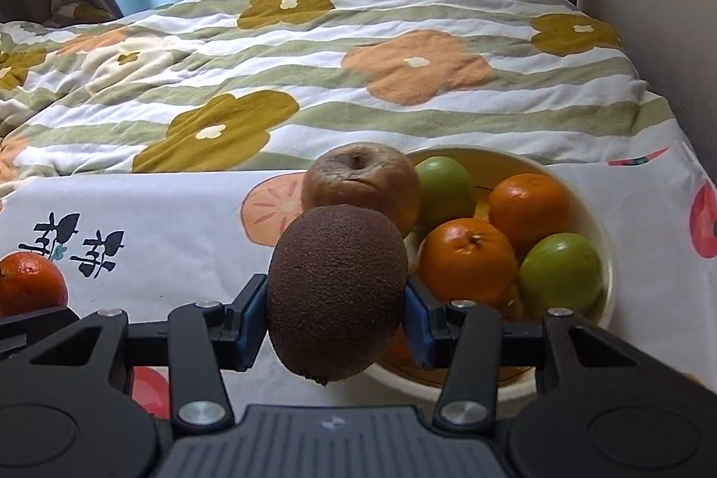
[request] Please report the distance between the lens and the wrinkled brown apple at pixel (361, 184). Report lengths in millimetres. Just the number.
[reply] 235
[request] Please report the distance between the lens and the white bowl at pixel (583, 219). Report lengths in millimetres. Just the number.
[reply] 268
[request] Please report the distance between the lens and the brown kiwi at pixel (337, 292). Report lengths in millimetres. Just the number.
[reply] 123
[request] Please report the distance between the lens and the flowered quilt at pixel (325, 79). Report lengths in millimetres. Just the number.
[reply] 822
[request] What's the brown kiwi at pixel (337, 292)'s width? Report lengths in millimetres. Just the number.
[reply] 41
